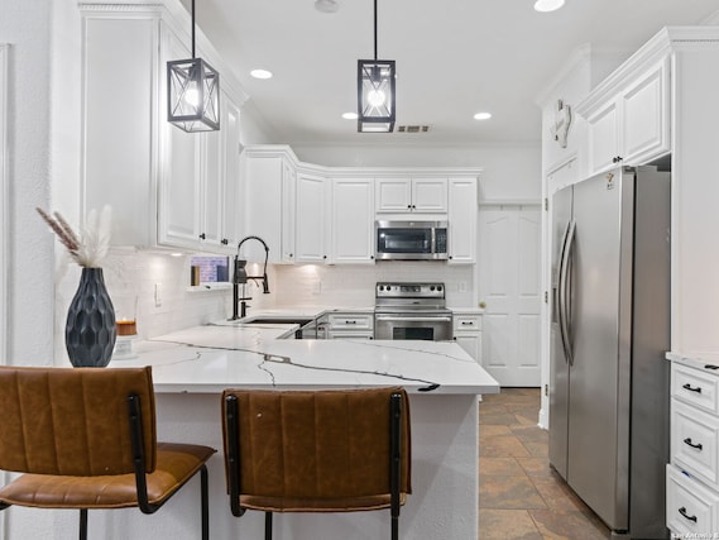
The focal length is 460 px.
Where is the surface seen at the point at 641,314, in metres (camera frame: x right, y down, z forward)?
(1.35, 0.21, 2.15)

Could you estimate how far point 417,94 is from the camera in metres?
3.97

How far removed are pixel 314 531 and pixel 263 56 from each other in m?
3.03

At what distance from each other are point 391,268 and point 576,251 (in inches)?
113

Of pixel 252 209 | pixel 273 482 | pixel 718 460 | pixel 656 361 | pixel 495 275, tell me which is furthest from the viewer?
pixel 495 275

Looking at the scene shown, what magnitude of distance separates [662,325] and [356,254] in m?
3.32

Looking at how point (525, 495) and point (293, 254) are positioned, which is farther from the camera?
point (293, 254)

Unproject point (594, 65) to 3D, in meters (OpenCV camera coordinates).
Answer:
(1.68, -1.46, 3.21)

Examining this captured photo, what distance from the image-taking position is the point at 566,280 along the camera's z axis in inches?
104

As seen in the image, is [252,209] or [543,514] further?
[252,209]

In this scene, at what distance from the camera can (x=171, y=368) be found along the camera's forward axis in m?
1.71

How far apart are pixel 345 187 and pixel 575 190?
285 cm

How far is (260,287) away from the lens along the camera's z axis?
473 centimetres

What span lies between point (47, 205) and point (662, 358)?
2.73 m

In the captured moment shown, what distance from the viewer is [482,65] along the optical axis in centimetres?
342

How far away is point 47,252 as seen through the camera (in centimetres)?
177

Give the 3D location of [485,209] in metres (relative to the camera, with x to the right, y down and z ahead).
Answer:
(1.51, -0.72, 5.42)

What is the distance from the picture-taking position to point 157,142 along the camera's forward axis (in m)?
2.02

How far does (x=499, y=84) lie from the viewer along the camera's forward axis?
3.76 m

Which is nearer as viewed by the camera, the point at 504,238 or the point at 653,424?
the point at 653,424

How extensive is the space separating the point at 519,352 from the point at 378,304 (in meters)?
1.75

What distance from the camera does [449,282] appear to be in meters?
5.27

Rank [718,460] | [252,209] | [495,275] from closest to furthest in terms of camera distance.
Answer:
1. [718,460]
2. [252,209]
3. [495,275]
